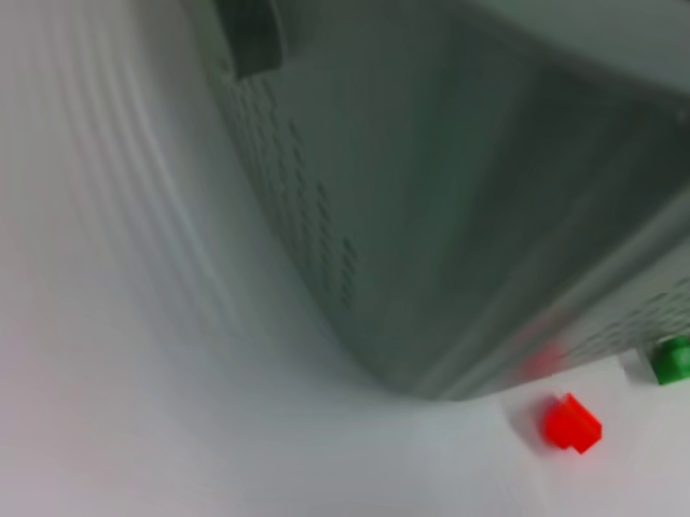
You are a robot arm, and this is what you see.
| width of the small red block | 0.017 m |
